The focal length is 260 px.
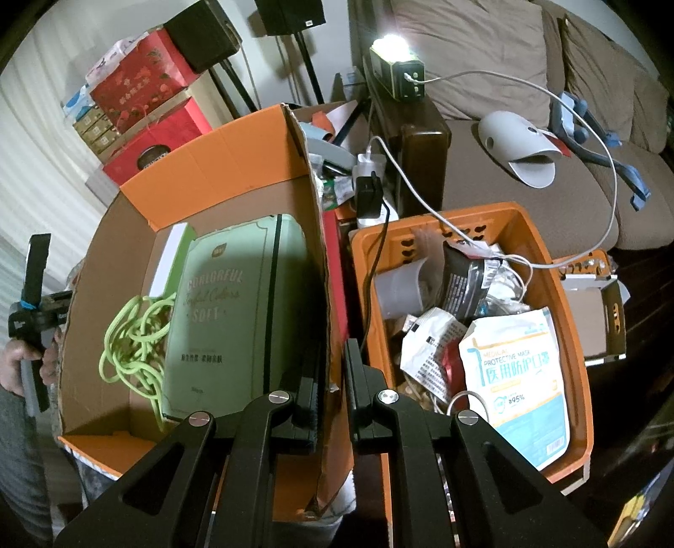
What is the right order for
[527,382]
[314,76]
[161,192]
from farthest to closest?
[314,76], [161,192], [527,382]

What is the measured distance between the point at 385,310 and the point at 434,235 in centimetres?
10.5

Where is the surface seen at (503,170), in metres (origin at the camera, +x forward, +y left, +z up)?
(0.444, -0.383, 0.243)

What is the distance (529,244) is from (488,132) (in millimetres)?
376

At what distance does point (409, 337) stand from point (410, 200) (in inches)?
9.56

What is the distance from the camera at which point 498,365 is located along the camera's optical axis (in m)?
0.193

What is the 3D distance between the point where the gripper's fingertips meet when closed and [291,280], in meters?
0.042

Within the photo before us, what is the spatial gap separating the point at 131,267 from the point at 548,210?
2.387 ft

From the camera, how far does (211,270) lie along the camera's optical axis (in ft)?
0.457

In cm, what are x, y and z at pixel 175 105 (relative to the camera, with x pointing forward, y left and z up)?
(48.2, 41.5, 46.7)

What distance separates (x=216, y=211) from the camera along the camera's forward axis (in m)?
0.289

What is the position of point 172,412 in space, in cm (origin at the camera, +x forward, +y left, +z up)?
(10.9, 8.7, -7.2)

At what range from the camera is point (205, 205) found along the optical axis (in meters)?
0.291

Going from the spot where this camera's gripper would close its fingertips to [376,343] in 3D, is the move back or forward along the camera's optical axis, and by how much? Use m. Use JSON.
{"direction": "forward", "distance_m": 0.113}

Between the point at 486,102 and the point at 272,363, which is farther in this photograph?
the point at 486,102

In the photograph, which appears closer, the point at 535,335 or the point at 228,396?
the point at 228,396

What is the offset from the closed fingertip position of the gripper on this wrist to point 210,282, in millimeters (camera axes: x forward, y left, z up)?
(6, 69, 35)

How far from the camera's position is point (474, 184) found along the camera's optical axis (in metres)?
0.439

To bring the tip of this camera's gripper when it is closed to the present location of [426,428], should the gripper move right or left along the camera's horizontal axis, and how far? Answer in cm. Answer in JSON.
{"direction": "right", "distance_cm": 2.6}

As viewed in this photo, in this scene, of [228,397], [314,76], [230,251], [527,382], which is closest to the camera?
[228,397]

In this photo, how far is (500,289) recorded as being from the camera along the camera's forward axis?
27.1 centimetres

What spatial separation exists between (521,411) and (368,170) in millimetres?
433

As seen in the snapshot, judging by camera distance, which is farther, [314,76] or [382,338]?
[314,76]

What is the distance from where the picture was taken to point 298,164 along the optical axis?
265 millimetres

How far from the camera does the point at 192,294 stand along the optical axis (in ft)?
0.446

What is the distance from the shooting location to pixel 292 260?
135 mm

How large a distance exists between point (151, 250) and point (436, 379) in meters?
0.376
